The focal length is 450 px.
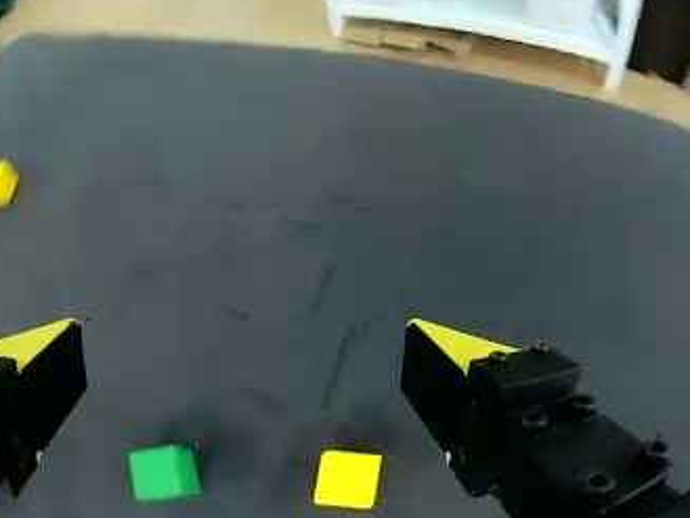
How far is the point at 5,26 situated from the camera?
234.5cm

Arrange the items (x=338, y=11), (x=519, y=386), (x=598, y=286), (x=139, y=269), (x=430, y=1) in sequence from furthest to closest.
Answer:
1. (x=338, y=11)
2. (x=430, y=1)
3. (x=139, y=269)
4. (x=598, y=286)
5. (x=519, y=386)

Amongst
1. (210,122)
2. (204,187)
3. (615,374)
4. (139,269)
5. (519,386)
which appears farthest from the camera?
(210,122)

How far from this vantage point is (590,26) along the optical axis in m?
1.22

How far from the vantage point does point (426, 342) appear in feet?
0.34

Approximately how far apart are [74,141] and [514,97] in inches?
18.41

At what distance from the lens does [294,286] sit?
1.017 ft

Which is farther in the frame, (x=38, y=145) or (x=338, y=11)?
(x=338, y=11)

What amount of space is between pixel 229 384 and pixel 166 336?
0.06 m

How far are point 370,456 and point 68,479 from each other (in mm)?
208

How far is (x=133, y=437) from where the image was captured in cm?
26.0

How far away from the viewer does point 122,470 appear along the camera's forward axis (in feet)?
0.81

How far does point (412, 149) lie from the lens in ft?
1.18

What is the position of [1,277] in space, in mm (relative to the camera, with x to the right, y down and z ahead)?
(-320, 34, 331)

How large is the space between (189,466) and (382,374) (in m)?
0.13

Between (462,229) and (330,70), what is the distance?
8.76 inches

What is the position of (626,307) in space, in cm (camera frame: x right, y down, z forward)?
(20.2, 4.4, 27.1)

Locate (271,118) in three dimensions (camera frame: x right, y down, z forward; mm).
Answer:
(-67, -131, 396)

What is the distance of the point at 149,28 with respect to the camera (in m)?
1.89

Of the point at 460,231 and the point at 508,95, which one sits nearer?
the point at 460,231

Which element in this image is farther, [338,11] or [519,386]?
[338,11]

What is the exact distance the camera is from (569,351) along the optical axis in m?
0.26

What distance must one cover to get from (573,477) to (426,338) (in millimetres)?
55
